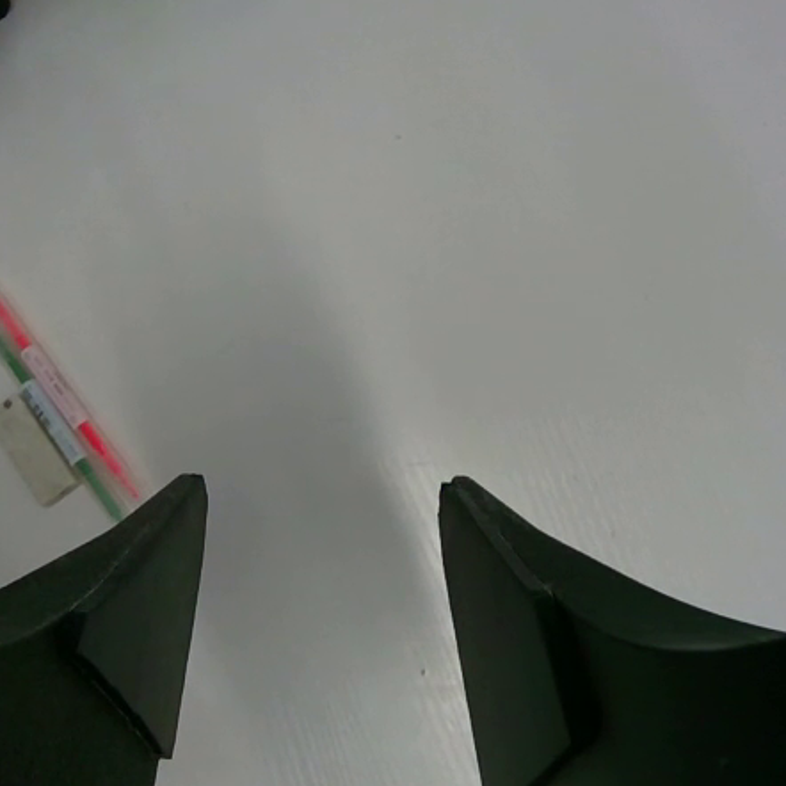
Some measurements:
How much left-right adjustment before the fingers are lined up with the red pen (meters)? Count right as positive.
-0.144
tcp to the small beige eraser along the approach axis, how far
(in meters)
0.131
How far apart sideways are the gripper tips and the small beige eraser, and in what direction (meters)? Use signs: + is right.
-0.151
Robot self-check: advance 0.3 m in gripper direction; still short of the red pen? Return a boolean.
False
